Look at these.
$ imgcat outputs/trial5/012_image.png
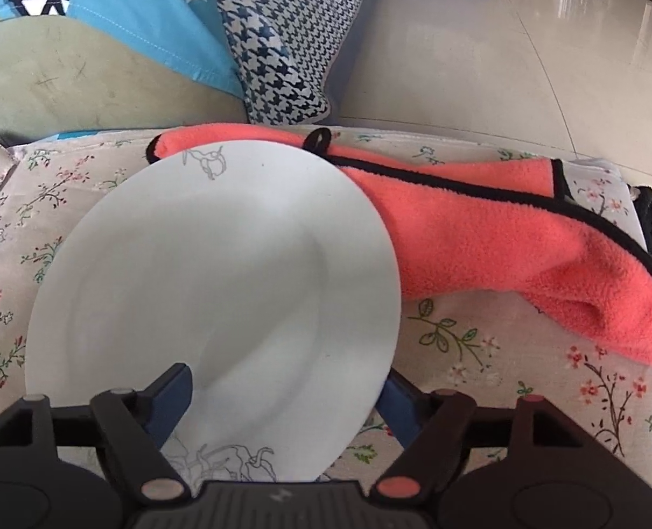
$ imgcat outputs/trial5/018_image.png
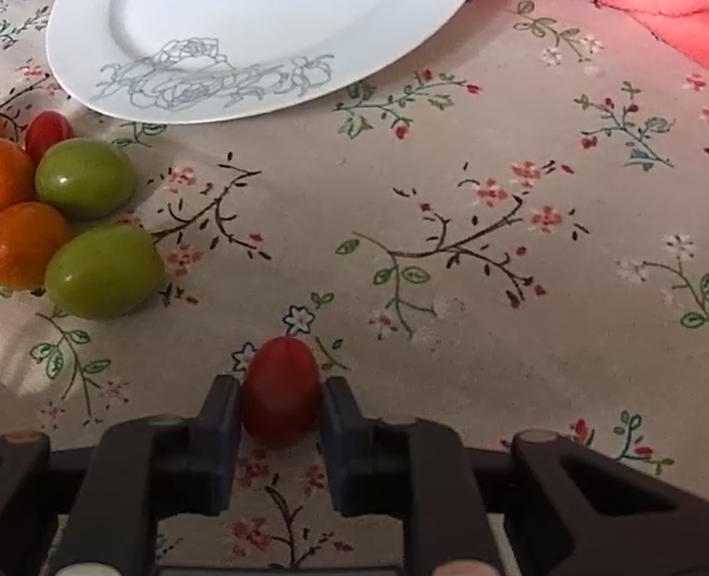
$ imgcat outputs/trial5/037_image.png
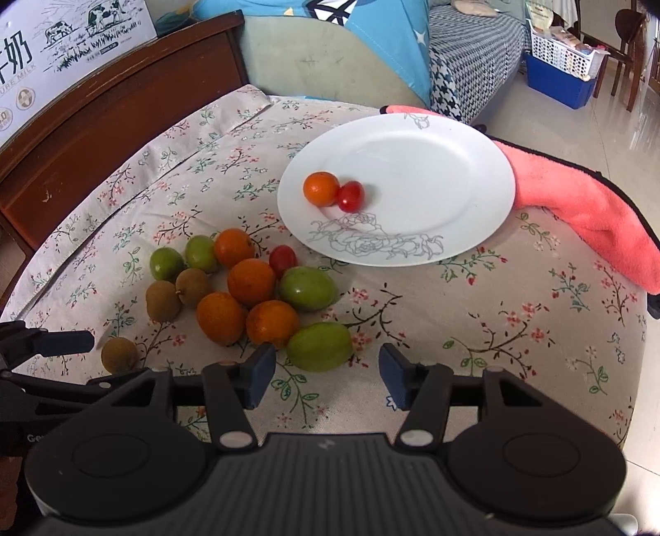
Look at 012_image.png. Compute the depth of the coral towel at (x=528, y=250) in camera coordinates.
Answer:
It's about 15.9 cm away.
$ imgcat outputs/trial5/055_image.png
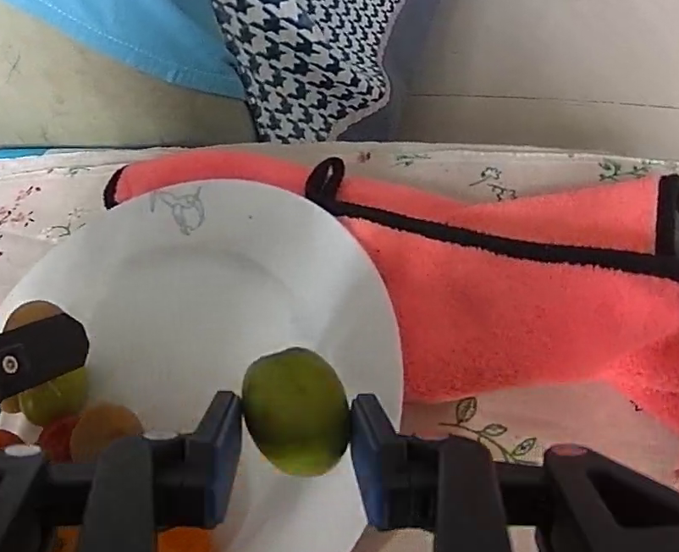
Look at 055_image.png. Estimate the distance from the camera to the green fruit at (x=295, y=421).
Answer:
Depth: 13.3 cm.
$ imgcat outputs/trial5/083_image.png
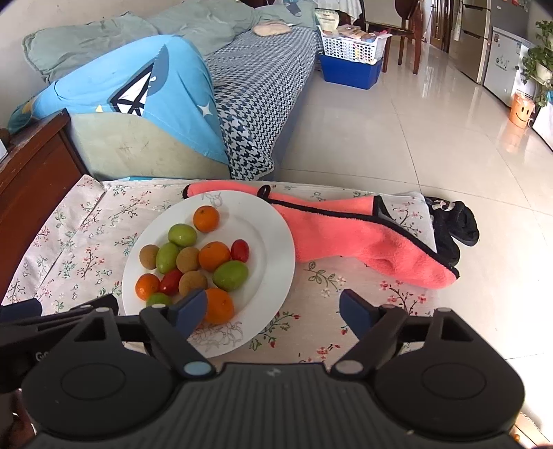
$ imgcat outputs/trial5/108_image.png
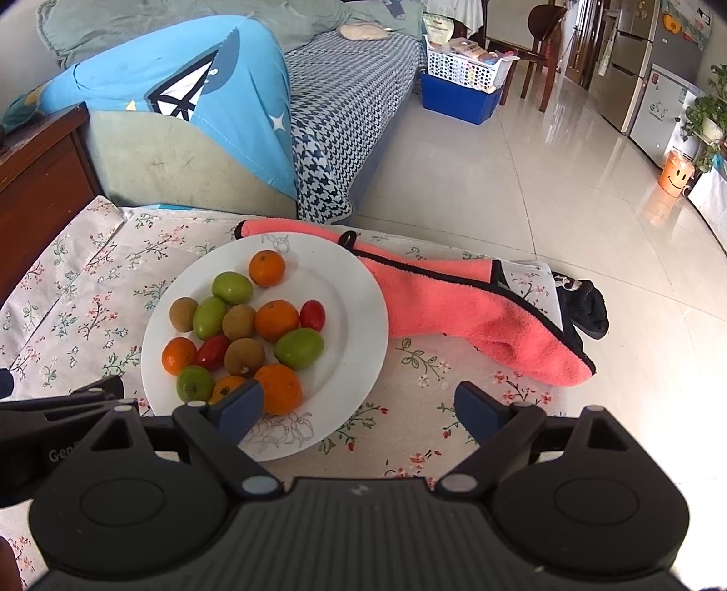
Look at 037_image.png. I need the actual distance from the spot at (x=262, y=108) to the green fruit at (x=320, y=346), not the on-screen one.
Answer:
Roughly 41.7 cm.
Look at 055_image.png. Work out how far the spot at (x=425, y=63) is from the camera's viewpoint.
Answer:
Depth: 90.3 cm.
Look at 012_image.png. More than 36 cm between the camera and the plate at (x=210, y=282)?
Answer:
no
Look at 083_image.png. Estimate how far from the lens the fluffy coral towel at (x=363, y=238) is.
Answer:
24.8 cm or so.
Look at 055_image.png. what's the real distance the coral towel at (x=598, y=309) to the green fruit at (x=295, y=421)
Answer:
I get 10.0 cm.
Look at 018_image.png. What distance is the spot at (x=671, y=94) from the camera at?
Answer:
Looks like 23.0 cm.
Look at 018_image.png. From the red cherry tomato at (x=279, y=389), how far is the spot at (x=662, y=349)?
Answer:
Just about 11.6 cm.
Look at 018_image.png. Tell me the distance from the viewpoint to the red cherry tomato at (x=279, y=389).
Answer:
Approximately 14.0 cm.
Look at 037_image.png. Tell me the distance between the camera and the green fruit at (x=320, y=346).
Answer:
The camera is 16.2 cm from the green fruit at (x=320, y=346).
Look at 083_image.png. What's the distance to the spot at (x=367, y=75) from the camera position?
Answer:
The camera is 132.5 cm from the spot at (x=367, y=75).
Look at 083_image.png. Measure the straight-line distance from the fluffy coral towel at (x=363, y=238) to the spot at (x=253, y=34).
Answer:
Estimated: 157.0 cm.
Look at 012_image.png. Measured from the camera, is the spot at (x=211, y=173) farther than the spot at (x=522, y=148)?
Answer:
no
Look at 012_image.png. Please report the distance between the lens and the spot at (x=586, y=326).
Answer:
It's about 16.3 cm away.
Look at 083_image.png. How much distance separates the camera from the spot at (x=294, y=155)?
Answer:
98.6 cm from the camera.
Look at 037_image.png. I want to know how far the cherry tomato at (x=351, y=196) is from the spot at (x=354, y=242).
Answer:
That's roughly 4.1 cm.
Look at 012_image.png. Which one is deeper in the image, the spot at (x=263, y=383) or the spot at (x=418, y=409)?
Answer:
The spot at (x=263, y=383) is the farther one.
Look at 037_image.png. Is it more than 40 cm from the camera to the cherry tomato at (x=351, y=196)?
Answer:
no
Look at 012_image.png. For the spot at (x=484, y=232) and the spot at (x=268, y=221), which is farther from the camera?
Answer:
That would be the spot at (x=268, y=221).
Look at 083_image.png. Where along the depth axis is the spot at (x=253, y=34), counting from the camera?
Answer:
Close to 122.3 cm.
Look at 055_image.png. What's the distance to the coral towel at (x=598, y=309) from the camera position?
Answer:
Its depth is about 17.7 cm.
